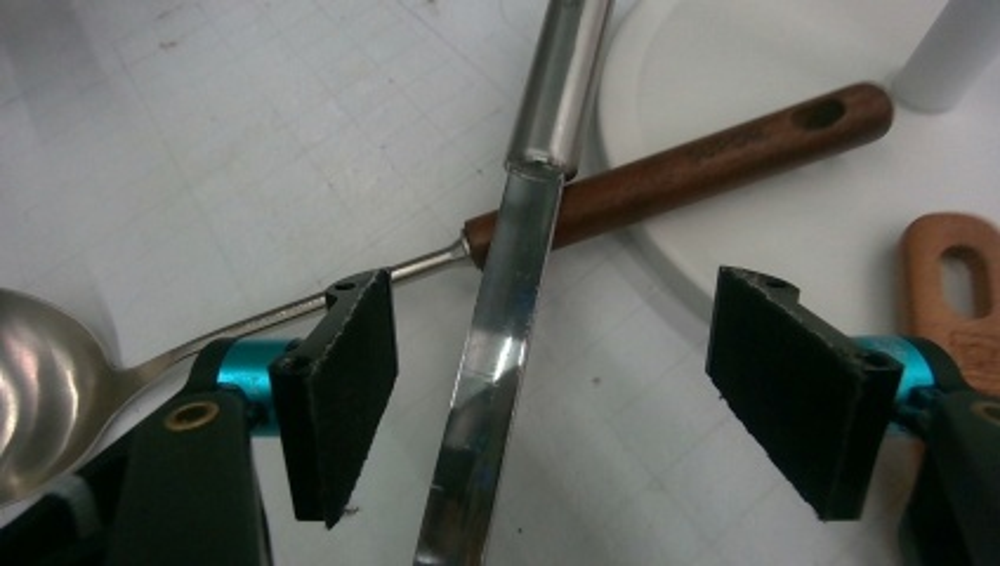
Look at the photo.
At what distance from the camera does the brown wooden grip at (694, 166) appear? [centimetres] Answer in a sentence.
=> From the lens, the brown wooden grip at (694, 166) is about 14.4 cm away.
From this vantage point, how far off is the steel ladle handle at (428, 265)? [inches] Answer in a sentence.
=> From where the picture was taken, the steel ladle handle at (428, 265) is about 6.1 in away.
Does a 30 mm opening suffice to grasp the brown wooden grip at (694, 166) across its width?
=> yes
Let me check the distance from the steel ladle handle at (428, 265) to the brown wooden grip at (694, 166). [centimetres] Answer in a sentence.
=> Measured point to point, the steel ladle handle at (428, 265) and the brown wooden grip at (694, 166) are 8.2 cm apart.
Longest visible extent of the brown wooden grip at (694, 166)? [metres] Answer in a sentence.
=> Tip to tip, the brown wooden grip at (694, 166) measures about 0.096 m.
